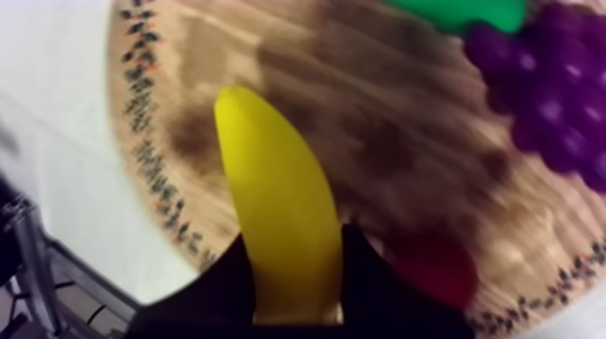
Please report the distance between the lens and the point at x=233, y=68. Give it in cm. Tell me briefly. The camera is separated from the point at x=233, y=68 by 15.5 centimetres.
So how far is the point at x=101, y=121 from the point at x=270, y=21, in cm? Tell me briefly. From the point at x=101, y=121 to the point at x=270, y=21 it is 13.4 centimetres.
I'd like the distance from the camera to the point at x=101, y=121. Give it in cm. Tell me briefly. In this image, the depth of the point at x=101, y=121 is roughly 19.5 centimetres.
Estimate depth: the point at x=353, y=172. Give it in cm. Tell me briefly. The range from the camera to the point at x=353, y=172 is 16.6 centimetres.
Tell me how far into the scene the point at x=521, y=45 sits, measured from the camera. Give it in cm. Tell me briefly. Along the camera's viewing axis, the point at x=521, y=45 is 8.7 centimetres out.
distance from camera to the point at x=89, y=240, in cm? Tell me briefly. Measured from the camera, the point at x=89, y=240 is 25.6 centimetres away.
